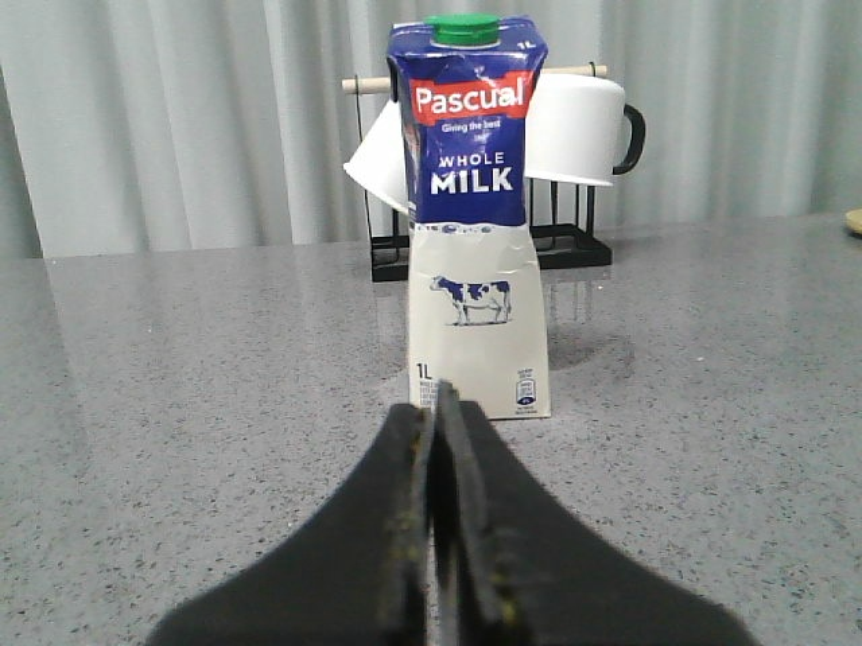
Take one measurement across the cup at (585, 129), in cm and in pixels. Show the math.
Physical size ~ 8.7 cm
Edges: (579, 184), (591, 77)
Size in the image = sqrt((591 - 579)**2 + (184 - 77)**2) = 108 px
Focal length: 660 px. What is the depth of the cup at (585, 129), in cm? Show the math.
Distance = focal length * physical size / size in the image = 660 * 8.7 / 108 = 53.2 cm
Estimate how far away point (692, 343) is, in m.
0.43
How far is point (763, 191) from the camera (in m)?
0.80
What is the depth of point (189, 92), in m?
0.72
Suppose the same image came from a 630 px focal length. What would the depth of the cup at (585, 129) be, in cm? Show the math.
Distance = focal length * physical size / size in the image = 630 * 8.7 / 108 = 50.8 cm
